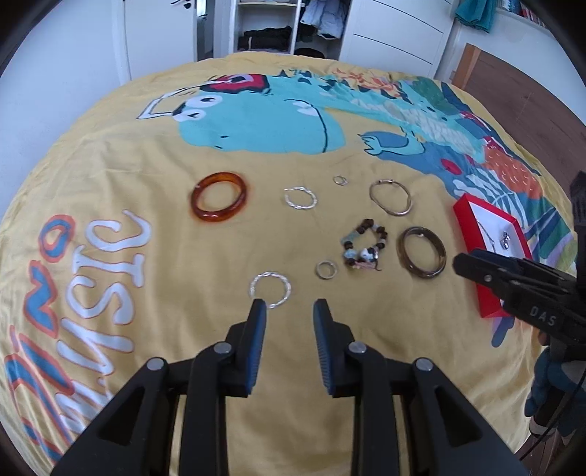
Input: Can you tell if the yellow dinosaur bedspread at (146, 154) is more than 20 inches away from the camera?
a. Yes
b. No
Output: b
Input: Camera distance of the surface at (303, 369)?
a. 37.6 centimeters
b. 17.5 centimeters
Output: b
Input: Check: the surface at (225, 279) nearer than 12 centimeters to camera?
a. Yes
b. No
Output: b
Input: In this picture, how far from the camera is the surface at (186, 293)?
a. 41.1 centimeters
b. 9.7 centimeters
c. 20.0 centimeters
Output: c
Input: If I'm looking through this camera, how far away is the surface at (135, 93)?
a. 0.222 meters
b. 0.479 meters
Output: b
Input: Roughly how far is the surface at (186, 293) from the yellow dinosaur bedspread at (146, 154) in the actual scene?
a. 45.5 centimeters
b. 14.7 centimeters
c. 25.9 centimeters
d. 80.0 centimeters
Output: c
